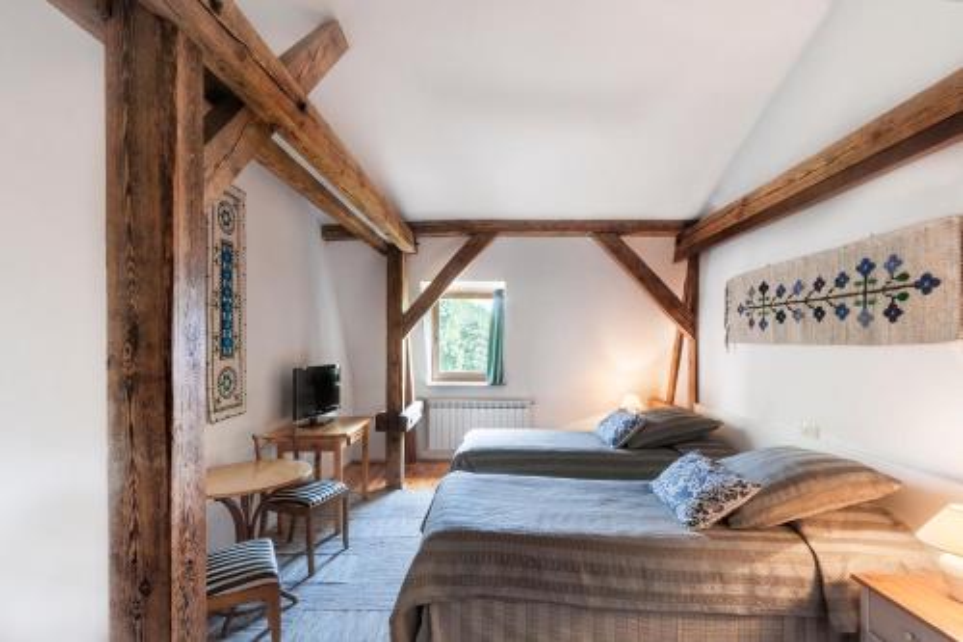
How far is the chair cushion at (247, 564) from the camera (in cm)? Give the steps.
Endpoints: (205, 574), (276, 558)
Real size: about 29.7 cm
Apparent size = sqrt((276 - 205)^2 + (574 - 558)^2) = 73 px
Focal length: about 510 px
Depth = focal length * real size / apparent size = 510 * 29.7 / 73 = 207.5 cm
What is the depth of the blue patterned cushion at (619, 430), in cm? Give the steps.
Endpoints: (636, 411), (608, 445)
Real size: about 30.6 cm
Apparent size = sqrt((636 - 608)^2 + (445 - 411)^2) = 44 px
Depth = focal length * real size / apparent size = 510 * 30.6 / 44 = 354.7 cm
